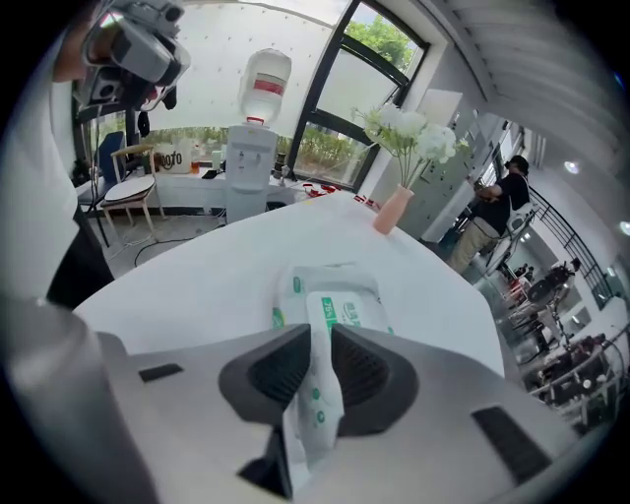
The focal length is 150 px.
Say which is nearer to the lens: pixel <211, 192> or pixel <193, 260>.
pixel <193, 260>
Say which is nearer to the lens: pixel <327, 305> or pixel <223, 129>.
pixel <327, 305>
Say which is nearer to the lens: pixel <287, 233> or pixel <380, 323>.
pixel <380, 323>
